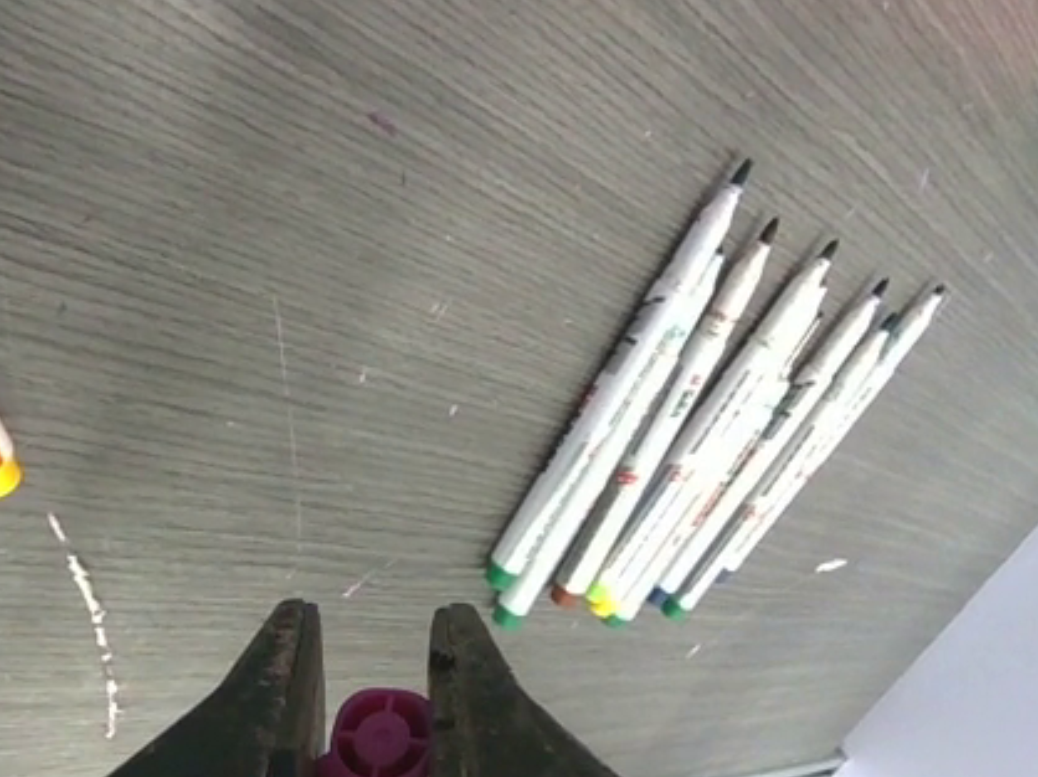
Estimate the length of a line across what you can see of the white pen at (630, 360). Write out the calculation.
Actual size ≈ 13.4 cm
Endpoints: (493, 587), (749, 164)
Size in pixels = √((749 − 493)² + (587 − 164)²) = 494 px
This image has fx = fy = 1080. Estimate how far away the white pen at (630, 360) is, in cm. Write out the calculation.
Distance from the camera = focal length × actual size / size in pixels = 1080 × 13.4 / 494 = 29.3 cm
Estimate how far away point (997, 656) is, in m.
0.713
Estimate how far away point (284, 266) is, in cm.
20.7
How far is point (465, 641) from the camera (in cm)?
11.8
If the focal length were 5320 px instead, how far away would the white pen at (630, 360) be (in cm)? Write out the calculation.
Distance from the camera = focal length × actual size / size in pixels = 5320 × 13.4 / 494 = 144.3 cm
